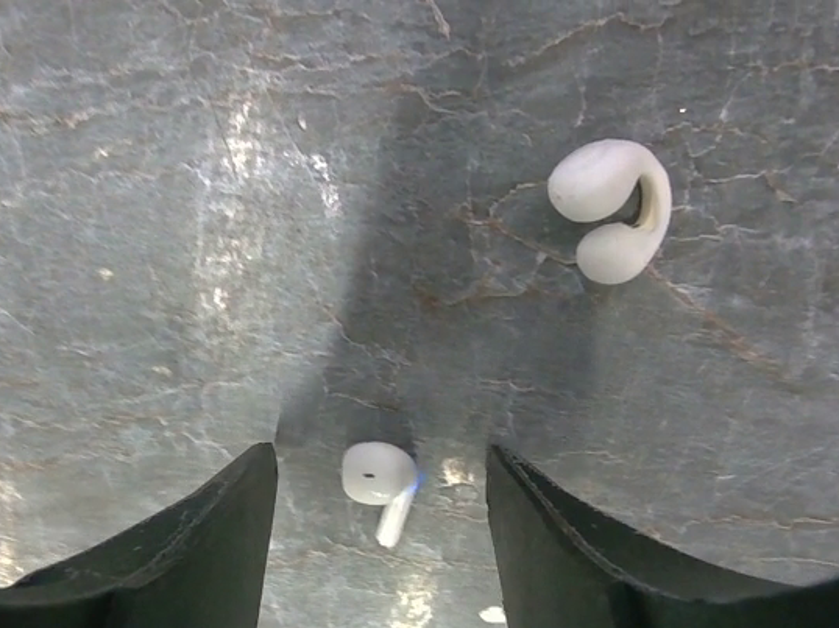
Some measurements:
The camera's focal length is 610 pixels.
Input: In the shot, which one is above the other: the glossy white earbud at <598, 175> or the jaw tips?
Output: the glossy white earbud at <598, 175>
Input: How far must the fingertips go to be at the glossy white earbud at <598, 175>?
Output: 0.080 m
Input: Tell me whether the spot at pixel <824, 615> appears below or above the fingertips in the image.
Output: below
